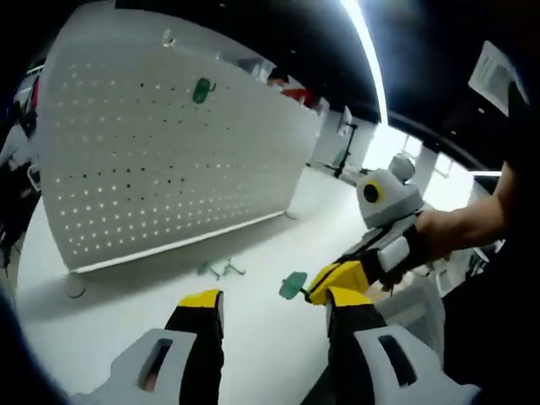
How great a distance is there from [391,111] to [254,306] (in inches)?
210.48

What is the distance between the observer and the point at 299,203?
83.1 centimetres

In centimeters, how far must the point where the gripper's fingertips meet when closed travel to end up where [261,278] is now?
24.9

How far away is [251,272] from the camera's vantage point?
14.17 inches

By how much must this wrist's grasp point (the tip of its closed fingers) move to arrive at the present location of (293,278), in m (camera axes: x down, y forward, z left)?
(0.006, 0.008, -0.019)

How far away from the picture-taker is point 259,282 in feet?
1.122

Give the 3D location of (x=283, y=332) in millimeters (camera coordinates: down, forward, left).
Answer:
(211, 246, -17)

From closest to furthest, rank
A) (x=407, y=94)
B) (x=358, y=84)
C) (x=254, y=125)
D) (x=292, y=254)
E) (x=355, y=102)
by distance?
(x=254, y=125) < (x=292, y=254) < (x=407, y=94) < (x=358, y=84) < (x=355, y=102)

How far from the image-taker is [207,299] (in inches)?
3.63

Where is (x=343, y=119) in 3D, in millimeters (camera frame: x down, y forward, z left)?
(-1050, 1867, -858)

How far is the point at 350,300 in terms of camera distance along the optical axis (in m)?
0.082

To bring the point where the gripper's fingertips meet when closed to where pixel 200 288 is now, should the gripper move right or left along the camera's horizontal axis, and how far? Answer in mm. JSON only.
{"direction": "left", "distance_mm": 127}

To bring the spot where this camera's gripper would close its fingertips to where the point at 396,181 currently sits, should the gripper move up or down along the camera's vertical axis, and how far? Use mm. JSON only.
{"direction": "up", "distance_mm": 77}

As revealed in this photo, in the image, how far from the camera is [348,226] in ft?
2.477

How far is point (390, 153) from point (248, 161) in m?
5.729

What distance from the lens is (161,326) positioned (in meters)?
0.182

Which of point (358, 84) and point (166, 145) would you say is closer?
point (166, 145)

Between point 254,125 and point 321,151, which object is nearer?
point 254,125

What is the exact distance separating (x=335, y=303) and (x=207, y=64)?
1.113 ft

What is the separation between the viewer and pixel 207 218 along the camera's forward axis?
391 millimetres

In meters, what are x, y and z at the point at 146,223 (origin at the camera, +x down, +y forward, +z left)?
(0.031, 0.268, 0.230)

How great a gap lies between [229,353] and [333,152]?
17.886ft

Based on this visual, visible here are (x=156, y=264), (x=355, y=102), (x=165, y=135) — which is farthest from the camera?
(x=355, y=102)

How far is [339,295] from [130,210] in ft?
1.036

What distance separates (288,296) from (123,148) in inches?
11.06

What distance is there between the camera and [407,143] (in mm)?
4145

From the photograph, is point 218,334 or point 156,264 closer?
point 218,334
